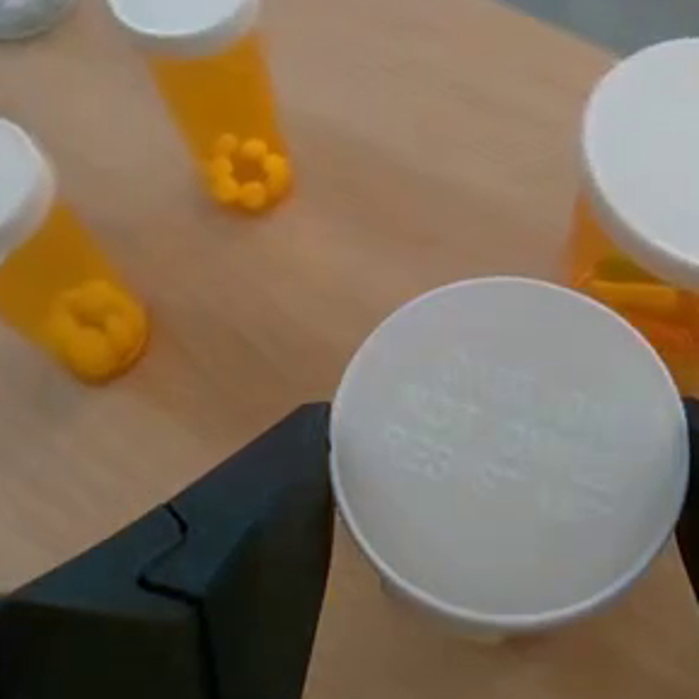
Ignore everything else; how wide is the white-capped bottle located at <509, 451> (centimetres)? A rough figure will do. Around 4 cm.
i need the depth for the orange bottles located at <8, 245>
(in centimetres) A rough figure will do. Around 12 cm.
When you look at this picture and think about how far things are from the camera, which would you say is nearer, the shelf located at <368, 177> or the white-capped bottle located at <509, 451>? The white-capped bottle.
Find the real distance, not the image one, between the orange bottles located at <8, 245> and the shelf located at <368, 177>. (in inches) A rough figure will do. Around 3 in.
